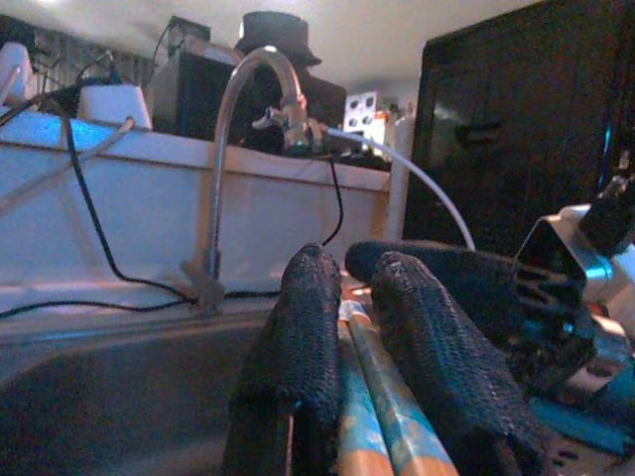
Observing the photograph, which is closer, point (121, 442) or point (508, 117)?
point (121, 442)

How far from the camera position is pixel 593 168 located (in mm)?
458

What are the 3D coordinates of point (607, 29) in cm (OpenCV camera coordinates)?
(32.3, -23.1, 44.5)

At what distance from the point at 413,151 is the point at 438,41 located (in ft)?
0.568

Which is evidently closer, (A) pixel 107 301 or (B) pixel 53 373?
(B) pixel 53 373

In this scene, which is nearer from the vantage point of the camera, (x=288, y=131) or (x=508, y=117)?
(x=288, y=131)

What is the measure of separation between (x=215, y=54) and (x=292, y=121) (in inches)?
14.09

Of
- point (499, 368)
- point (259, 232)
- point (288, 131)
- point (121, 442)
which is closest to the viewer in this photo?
point (499, 368)

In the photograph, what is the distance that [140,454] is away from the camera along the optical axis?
1.491ft

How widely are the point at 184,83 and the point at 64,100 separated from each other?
0.198 m

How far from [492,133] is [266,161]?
32.1cm

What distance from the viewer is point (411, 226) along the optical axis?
64.5 centimetres

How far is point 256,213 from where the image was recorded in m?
0.615

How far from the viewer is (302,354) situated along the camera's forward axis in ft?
0.201

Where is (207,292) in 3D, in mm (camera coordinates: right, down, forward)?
(-139, 70, 508)

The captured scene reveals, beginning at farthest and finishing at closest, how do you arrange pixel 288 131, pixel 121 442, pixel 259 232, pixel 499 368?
pixel 259 232 → pixel 121 442 → pixel 288 131 → pixel 499 368

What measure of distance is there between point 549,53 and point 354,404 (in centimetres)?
57.1

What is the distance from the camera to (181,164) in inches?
20.56

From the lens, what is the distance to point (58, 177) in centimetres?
45.3

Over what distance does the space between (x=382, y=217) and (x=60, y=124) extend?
0.544m

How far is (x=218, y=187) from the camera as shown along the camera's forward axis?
0.524 metres

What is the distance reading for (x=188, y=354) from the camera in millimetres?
487

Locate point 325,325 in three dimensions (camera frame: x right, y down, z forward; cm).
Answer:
(0.1, 1.5, 6.7)
